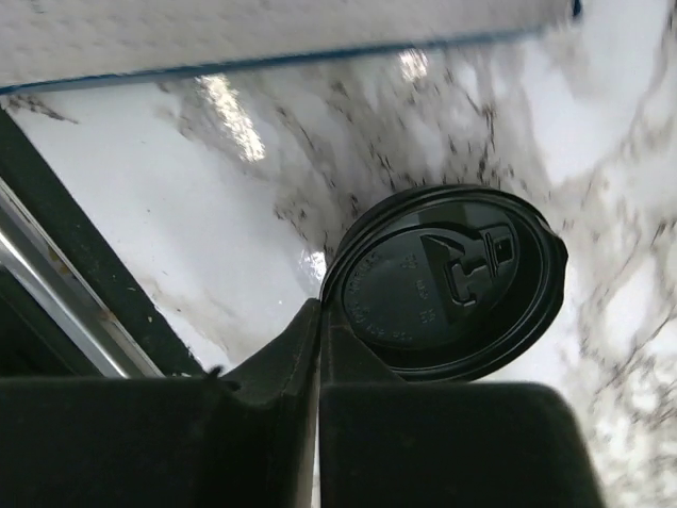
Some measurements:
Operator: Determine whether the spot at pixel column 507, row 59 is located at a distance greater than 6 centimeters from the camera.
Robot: yes
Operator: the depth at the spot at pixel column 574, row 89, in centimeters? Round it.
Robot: 15 centimeters, roughly.
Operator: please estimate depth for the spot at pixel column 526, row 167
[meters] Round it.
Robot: The depth is 0.16 meters.
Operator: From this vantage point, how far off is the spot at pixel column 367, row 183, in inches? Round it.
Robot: The depth is 6 inches.
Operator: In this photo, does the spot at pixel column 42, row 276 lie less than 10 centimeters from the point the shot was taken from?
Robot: no
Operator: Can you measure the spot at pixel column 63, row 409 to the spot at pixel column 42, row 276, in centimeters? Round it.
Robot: Around 19 centimeters, point to point.
